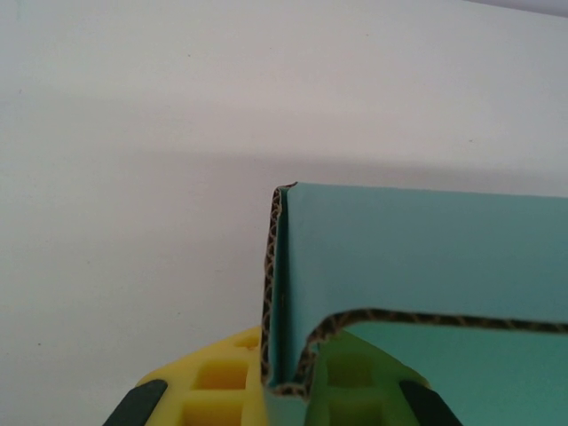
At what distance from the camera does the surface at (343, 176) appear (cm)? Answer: 27.7 cm
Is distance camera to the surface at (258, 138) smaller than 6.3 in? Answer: no
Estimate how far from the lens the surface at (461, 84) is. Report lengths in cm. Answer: 36.6 cm
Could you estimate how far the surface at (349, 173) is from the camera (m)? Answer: 0.280 m
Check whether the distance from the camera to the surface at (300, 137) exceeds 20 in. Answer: no
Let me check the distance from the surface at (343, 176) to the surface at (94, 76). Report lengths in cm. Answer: 21.7 cm
